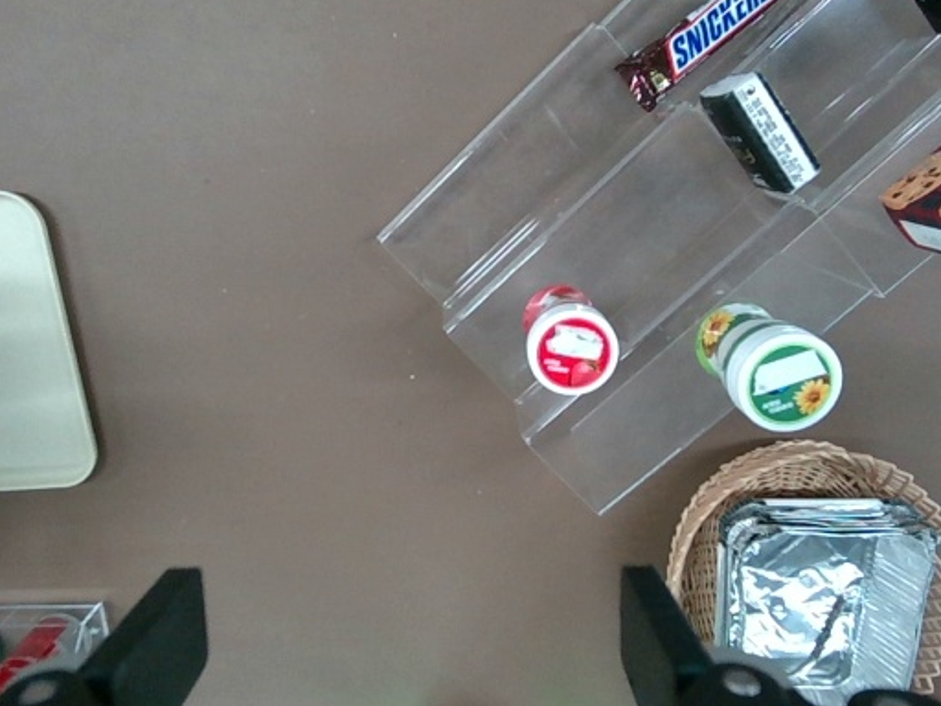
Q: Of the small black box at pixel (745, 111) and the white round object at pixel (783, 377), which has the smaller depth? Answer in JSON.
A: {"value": "white round object"}
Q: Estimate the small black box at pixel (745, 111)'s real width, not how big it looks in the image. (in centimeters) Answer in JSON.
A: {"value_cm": 4}
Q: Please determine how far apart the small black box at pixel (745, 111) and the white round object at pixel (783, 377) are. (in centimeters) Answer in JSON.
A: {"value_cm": 16}
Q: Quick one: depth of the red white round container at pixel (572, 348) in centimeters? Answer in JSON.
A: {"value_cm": 38}
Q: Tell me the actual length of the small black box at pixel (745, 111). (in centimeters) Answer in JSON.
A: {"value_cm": 8}
